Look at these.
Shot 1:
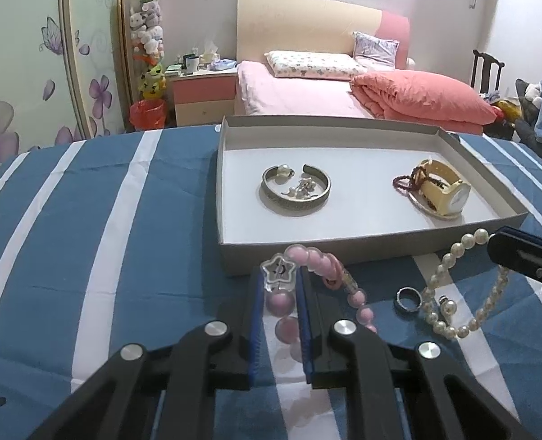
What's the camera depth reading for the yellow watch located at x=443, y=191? Approximately 23.2 cm.
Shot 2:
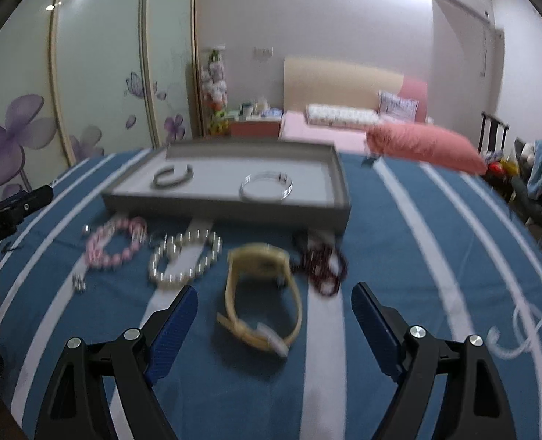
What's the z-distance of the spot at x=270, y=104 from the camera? Approximately 205.8 cm.
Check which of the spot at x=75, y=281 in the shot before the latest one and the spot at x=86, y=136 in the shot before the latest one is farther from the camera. The spot at x=86, y=136 in the shot before the latest one.
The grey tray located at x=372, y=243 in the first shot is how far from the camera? Approximately 18.6 cm.
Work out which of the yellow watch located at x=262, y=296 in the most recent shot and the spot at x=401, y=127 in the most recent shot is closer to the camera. The yellow watch located at x=262, y=296 in the most recent shot.
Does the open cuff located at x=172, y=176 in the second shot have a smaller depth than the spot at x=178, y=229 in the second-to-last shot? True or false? False.
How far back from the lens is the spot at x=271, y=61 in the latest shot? Approximately 179.5 cm.
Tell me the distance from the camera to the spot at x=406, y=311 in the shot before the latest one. Approximately 17.2 cm.
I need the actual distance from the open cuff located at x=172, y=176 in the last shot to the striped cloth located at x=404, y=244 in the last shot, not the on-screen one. Approximately 35.9 cm.
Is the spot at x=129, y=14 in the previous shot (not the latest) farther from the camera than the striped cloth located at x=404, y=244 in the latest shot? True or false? True.
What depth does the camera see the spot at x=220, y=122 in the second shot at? Approximately 198.7 cm.
